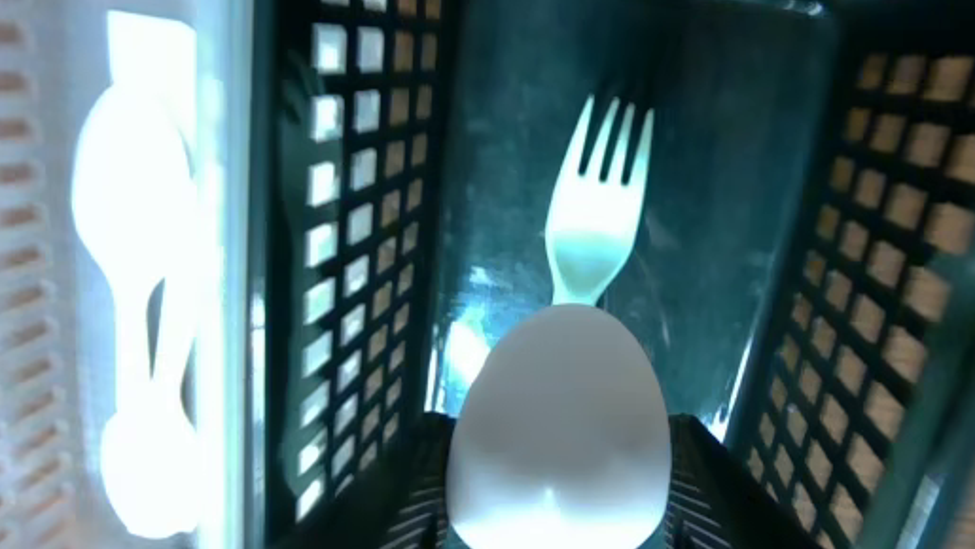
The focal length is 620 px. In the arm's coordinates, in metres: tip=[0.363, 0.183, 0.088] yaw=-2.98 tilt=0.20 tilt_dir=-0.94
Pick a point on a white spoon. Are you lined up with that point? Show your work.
White spoon: at (557, 466)
Where the gripper would land: (553, 461)
Gap right in the image ≈ 0.000 m
Gap up in the image ≈ 0.003 m
Image right, in the arm's axes = (cos(yaw), sin(yaw)) = (cos(-2.98), sin(-2.98)) = (-0.987, -0.161)
Image up, in the arm's axes = (-sin(yaw), cos(yaw)) = (0.161, -0.987)
Move = gap right × image right + gap up × image up = 0.000 × (-0.987, -0.161) + 0.003 × (0.161, -0.987) = (0.000, -0.003) m
New position = tip + move = (0.363, 0.183) + (0.000, -0.003) = (0.363, 0.180) m
Distance to move = √(0.000² + (-0.003)²) = 0.003 m
Lined up (within 0.02 m)? 0.003 < 0.02, so yes
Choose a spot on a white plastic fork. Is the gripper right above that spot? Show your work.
White plastic fork: at (595, 207)
Where the gripper would land: (553, 461)
Gap right in the image ≈ 0.002 m
Gap up in the image ≈ 0.021 m
Image right, in the arm's axes = (cos(yaw), sin(yaw)) = (cos(-2.98), sin(-2.98)) = (-0.987, -0.161)
Image up, in the arm's axes = (-sin(yaw), cos(yaw)) = (0.161, -0.987)
Move = gap right × image right + gap up × image up = 0.002 × (-0.987, -0.161) + 0.021 × (0.161, -0.987) = (0.001, -0.021) m
New position = tip + move = (0.363, 0.183) + (0.001, -0.021) = (0.364, 0.162) m
Distance to move = √(0.001² + (-0.021)²) = 0.021 m
Lined up (within 0.02 m)? 0.021 ≥ 0.02, so no
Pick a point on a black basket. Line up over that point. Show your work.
Black basket: at (953, 14)
Where the gripper would land: (553, 461)
Gap right in the image ≈ 0.071 m
Gap up in the image ≈ 0.068 m
Image right, in the arm's axes = (cos(yaw), sin(yaw)) = (cos(-2.98), sin(-2.98)) = (-0.987, -0.161)
Image up, in the arm's axes = (-sin(yaw), cos(yaw)) = (0.161, -0.987)
Move = gap right × image right + gap up × image up = 0.071 × (-0.987, -0.161) + 0.068 × (0.161, -0.987) = (-0.059, -0.079) m
New position = tip + move = (0.363, 0.183) + (-0.059, -0.079) = (0.304, 0.104) m
Distance to move = √((-0.059)² + (-0.079)²) = 0.099 m
Lined up already (within 0.02 m)? 0.099 ≥ 0.02, so no
